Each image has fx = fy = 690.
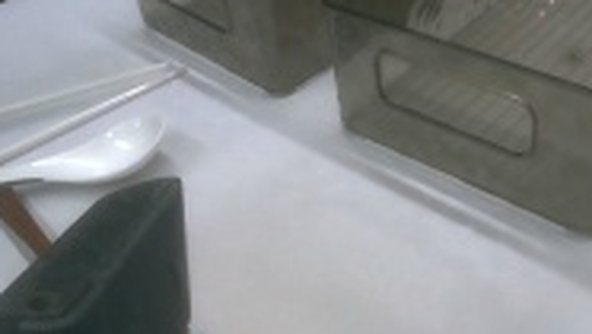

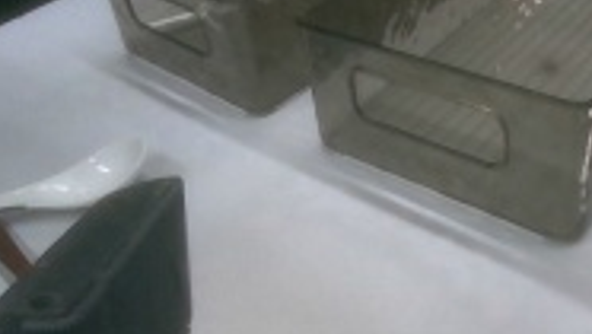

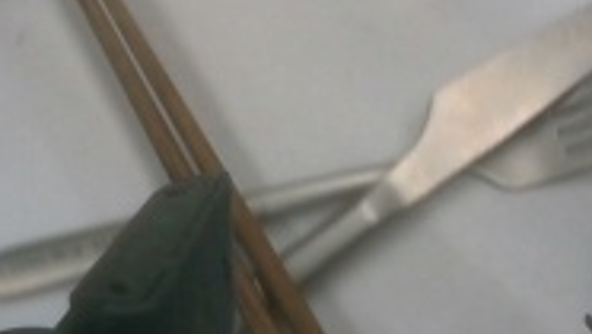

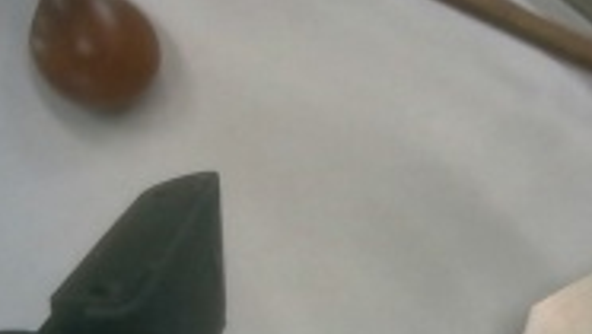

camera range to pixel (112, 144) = 23.9 cm
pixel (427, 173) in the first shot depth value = 33.9 cm
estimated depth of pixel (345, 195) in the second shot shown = 34.8 cm
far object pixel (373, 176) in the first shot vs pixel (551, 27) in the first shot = pixel (551, 27) in the first shot
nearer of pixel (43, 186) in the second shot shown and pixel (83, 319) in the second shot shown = pixel (83, 319) in the second shot shown
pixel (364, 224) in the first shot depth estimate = 32.0 cm
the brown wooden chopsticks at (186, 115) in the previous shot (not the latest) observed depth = 19.8 cm
